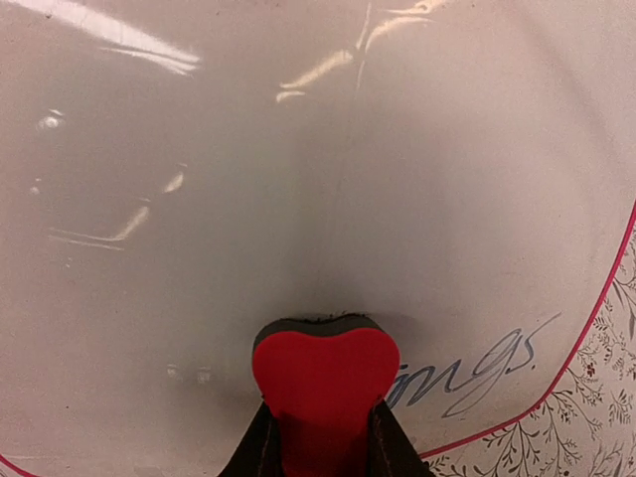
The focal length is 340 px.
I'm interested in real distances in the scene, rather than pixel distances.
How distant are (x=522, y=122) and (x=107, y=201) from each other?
116 millimetres

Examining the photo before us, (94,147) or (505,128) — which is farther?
(505,128)

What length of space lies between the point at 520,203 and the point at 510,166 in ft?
0.049

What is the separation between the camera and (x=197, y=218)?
3.06 inches

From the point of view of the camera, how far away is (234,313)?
9.2 cm

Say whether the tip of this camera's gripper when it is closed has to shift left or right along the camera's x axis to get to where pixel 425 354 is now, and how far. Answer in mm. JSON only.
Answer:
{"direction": "right", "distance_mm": 38}

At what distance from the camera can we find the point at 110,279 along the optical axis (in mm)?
79

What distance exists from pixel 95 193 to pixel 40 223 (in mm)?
20

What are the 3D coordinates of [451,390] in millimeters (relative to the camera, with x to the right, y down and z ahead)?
(60, 69, 135)

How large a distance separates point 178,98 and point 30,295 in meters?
0.073

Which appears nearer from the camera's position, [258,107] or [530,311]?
[258,107]

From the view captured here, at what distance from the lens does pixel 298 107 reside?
0.072 meters

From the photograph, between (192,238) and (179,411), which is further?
(179,411)

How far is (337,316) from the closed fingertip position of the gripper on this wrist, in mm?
29

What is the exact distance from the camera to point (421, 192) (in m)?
0.088

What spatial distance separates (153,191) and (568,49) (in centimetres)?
13.1

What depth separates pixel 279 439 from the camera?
78 mm

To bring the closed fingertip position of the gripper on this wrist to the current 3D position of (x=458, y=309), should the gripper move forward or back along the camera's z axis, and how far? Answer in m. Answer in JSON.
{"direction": "forward", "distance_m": 0.019}

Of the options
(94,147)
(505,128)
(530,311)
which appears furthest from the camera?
(530,311)

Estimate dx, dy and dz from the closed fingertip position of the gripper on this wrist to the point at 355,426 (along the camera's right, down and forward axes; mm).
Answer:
(8, -2, -13)

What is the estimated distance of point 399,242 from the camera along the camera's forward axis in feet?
0.307

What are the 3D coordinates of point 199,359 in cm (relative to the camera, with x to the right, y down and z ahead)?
(-3.7, 3.8, 9.6)

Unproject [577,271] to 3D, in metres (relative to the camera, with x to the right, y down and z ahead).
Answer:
(0.119, 0.016, 0.125)

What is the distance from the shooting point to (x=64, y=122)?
0.060 meters

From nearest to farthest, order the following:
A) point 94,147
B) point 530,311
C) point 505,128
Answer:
point 94,147
point 505,128
point 530,311

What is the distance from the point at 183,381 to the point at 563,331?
0.181 meters

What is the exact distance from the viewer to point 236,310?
9.1cm
